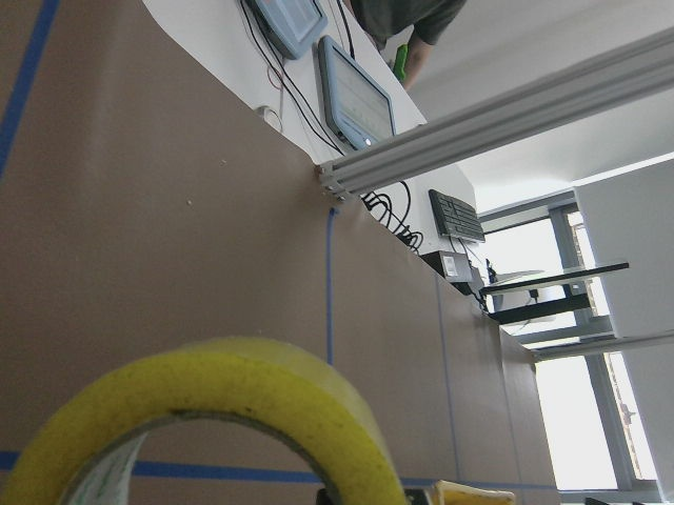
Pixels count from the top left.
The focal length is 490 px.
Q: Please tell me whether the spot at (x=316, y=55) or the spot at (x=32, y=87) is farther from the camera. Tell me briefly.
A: I think the spot at (x=316, y=55).
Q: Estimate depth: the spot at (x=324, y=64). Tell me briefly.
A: Its depth is about 866 mm.
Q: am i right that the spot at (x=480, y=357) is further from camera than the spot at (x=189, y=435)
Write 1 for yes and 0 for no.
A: 1
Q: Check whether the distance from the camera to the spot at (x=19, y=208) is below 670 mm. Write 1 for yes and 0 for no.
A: 1
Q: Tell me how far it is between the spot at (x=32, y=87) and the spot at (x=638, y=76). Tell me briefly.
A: Best guess: 567 mm.
